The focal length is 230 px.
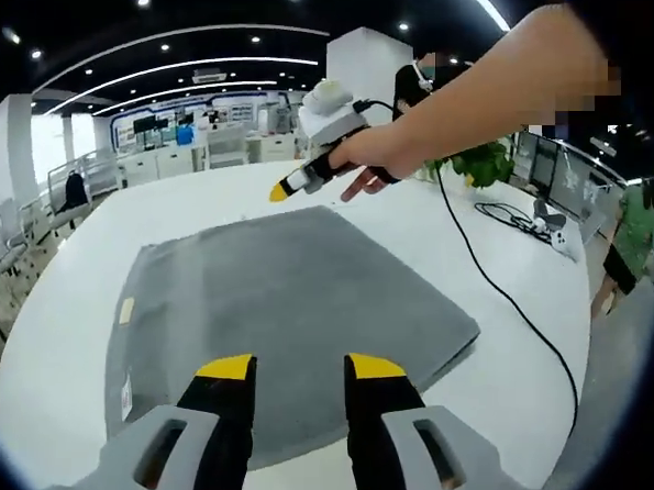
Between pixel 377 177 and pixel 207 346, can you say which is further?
pixel 377 177

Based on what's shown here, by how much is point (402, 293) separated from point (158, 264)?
13.17 inches

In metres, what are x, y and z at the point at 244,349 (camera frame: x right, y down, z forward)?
(-0.071, 0.092, 0.180)

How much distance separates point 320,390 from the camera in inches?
6.06

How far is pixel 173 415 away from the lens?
0.046 metres

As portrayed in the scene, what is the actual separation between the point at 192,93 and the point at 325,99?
21.407 ft

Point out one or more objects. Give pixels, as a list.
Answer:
- white tag [126, 398]
- white table [65, 313]

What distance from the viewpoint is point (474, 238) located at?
1.341 ft

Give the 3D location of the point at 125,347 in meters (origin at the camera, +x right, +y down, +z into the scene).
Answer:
(-0.198, 0.102, 0.149)

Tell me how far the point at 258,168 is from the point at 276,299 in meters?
0.721

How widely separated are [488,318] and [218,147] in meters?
2.663

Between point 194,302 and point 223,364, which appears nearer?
point 223,364

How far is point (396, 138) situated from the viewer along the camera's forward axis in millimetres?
213

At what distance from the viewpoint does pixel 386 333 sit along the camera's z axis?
0.683ft

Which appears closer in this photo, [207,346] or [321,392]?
[321,392]

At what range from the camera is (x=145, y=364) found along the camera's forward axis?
142 mm

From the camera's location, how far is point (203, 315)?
0.680 feet

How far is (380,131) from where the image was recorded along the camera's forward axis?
22.6cm
